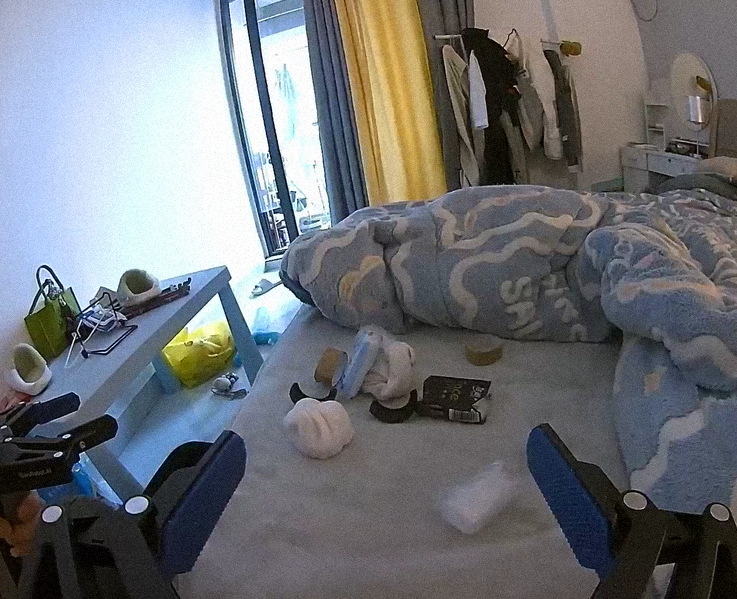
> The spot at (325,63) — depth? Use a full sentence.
Relative to the camera, the spot at (325,63) sits at a depth of 170.7 cm.
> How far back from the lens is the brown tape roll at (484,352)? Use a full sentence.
In this image, the depth of the brown tape roll at (484,352) is roughly 40.4 cm.
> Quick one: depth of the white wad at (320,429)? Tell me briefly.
The depth of the white wad at (320,429) is 28.8 cm.
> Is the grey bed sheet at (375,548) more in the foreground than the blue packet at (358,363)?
Yes.
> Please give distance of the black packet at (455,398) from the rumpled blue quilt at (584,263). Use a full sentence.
A string stretched from the black packet at (455,398) to the rumpled blue quilt at (584,263) would measure 26.3 cm.
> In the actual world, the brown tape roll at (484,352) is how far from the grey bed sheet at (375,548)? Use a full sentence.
Between the brown tape roll at (484,352) and the grey bed sheet at (375,548), the distance is 26.8 cm.
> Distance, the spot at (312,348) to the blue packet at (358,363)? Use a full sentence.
The direct distance between the spot at (312,348) and the blue packet at (358,363) works out to 15.1 cm.
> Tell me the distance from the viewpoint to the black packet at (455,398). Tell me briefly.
The black packet at (455,398) sits 33.3 cm from the camera.
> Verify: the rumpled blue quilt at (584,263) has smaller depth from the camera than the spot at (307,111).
Yes.
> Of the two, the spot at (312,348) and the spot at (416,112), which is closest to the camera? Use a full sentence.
Checking the spot at (312,348) against the spot at (416,112), the one with less depth is the spot at (312,348).
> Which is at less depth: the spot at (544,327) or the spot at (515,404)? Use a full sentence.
Between the spot at (544,327) and the spot at (515,404), the one closer to the camera is the spot at (515,404).
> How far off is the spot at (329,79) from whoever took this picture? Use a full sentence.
From the viewpoint of this photo, the spot at (329,79) is 175.2 cm away.
